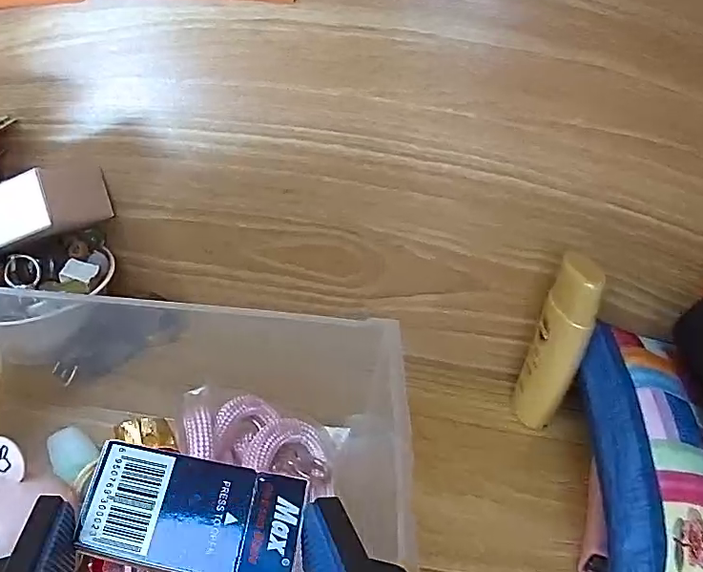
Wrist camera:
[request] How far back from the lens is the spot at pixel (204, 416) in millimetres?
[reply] Roughly 235mm.
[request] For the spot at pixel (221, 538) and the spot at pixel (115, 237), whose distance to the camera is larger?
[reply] The spot at pixel (115, 237).
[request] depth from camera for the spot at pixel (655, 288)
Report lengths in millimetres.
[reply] Roughly 340mm.
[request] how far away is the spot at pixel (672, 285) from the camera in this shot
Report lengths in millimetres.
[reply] Roughly 337mm.
